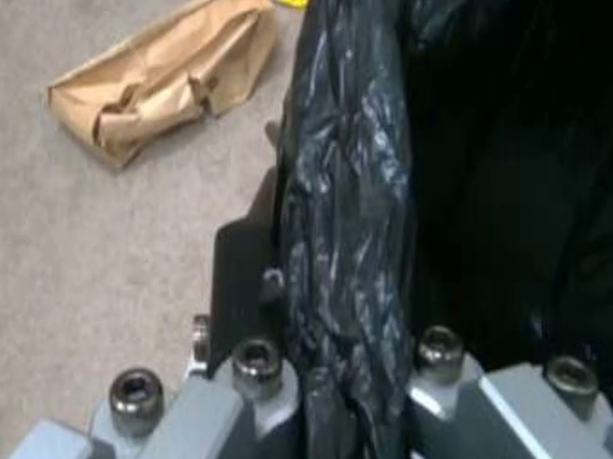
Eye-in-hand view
Query: Where along the depth axis is the spot at (147, 269), counting from the camera? (in metres)
Result: 0.429
Query: Where along the depth axis is the spot at (86, 112), counting from the camera? (in metres)
Result: 0.438
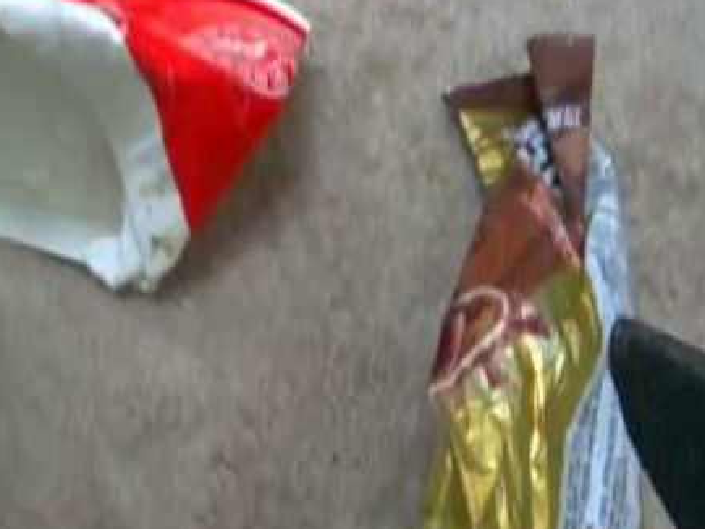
Query: Where along the depth axis is the brown-gold wrapper @ (526, 486), counting from the camera? (in metres)
Result: 0.196
Query: Where along the depth axis is the red-white wrapper @ (41, 114), counting from the camera? (in metres)
Result: 0.203
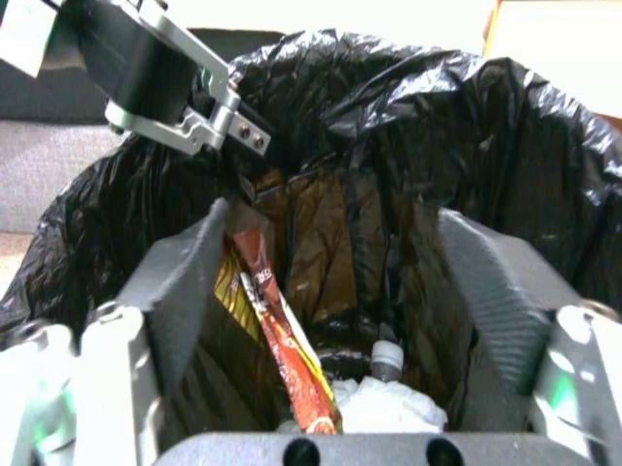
Query: Where along the depth axis is the spot at (26, 127), counting from the camera? (in metres)
Result: 0.505
Query: Where along the depth axis is the spot at (552, 21), counting from the camera? (in metres)
Result: 0.620
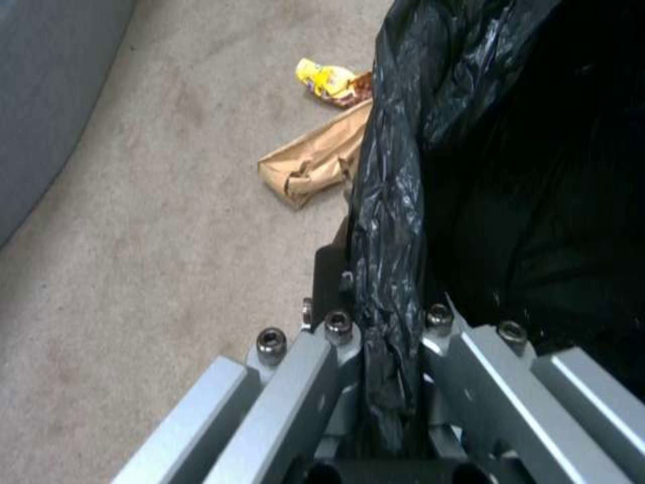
Query: Where along the depth axis is the spot at (167, 126), counting from the camera? (in metres)
Result: 0.594
Query: Where along the depth axis is the spot at (222, 228), counting from the camera? (in metres)
Result: 0.481
